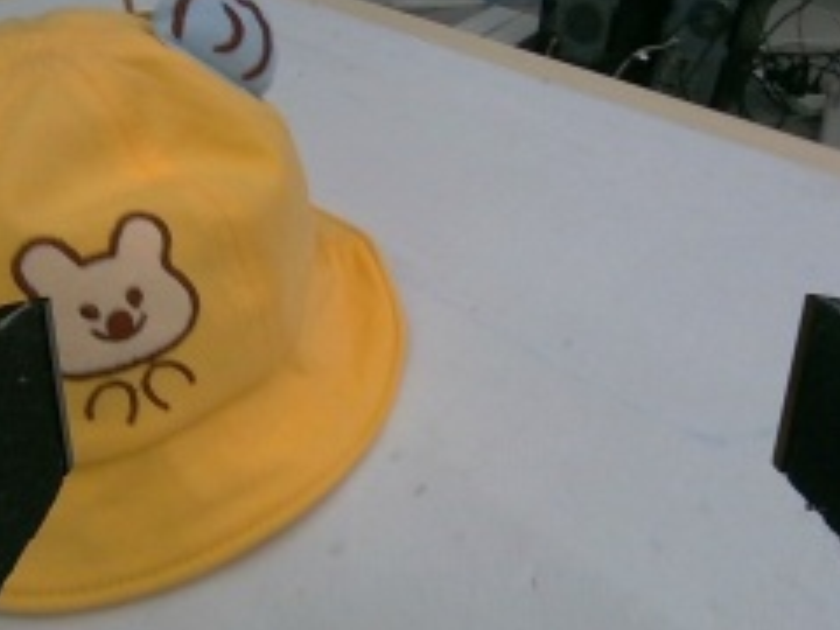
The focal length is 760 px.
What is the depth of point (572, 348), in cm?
28.3
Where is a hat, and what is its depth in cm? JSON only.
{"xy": [64, 166], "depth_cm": 19.6}
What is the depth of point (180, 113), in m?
0.222
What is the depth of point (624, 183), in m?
0.368
